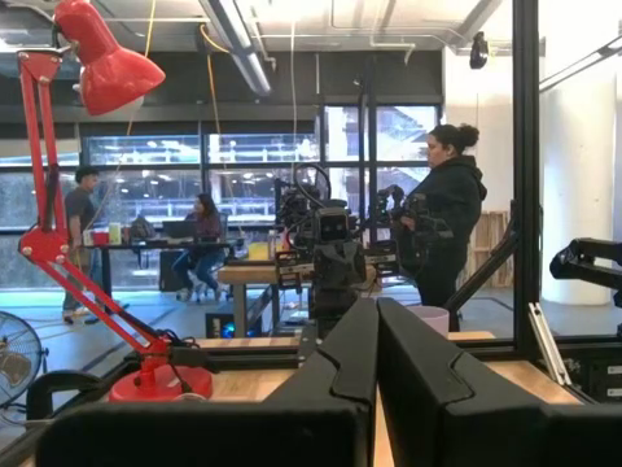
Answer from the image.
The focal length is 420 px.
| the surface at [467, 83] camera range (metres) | 4.577 |
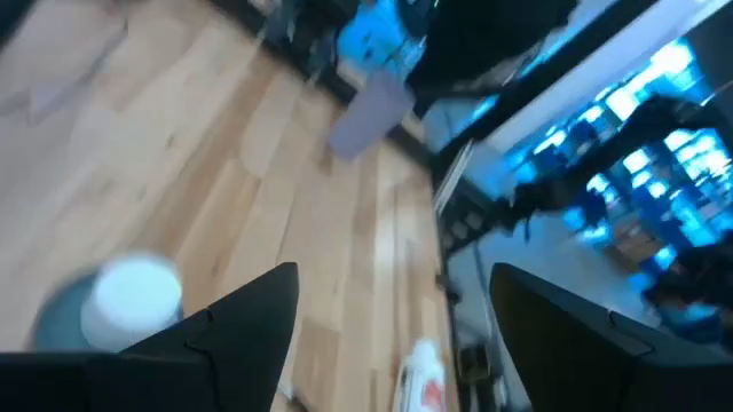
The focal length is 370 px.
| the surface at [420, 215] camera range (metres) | 0.666 |
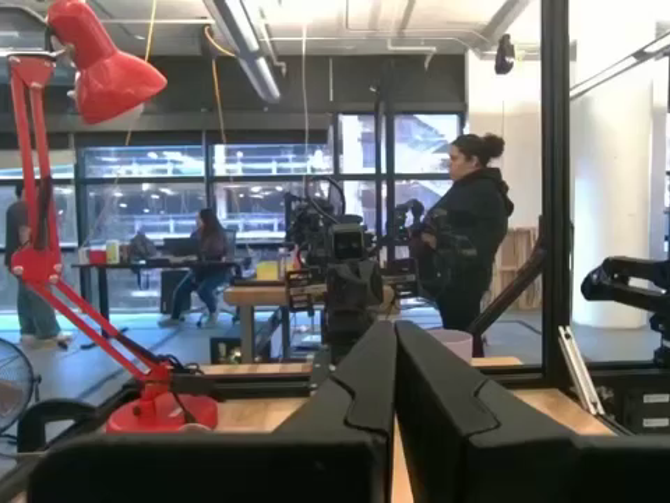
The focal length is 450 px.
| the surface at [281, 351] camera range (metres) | 3.214 |
